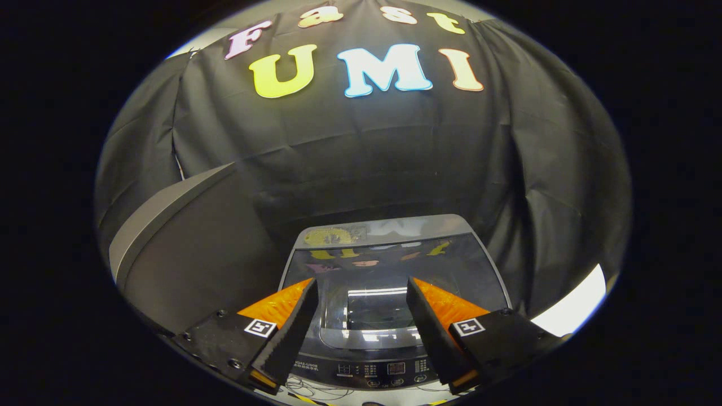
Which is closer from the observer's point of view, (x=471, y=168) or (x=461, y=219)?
(x=461, y=219)

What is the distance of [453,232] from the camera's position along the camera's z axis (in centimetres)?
34.9

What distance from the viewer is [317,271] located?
0.329 metres

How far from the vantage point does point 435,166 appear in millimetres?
730

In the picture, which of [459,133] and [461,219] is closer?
[461,219]

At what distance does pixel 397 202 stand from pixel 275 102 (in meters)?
0.755

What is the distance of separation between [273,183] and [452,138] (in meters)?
0.815

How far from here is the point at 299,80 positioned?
0.552 metres

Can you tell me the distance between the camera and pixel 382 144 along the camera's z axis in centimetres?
68.9

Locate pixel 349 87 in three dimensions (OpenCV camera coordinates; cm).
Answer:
(-6.4, -56.5, 57.5)

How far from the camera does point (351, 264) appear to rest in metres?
0.337

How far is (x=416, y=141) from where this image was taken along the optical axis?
2.220 feet

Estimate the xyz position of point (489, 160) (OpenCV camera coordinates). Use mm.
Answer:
(595, -278, 712)

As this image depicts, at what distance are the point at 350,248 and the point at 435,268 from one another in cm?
16.7

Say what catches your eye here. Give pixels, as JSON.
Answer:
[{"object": "large grey rounded container", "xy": [186, 248]}, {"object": "washing machine", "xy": [389, 316]}]

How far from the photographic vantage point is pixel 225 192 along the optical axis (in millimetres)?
230

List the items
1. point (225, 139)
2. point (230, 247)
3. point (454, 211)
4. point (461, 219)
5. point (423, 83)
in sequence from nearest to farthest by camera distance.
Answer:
point (230, 247)
point (461, 219)
point (423, 83)
point (225, 139)
point (454, 211)

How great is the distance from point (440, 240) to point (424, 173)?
487 millimetres
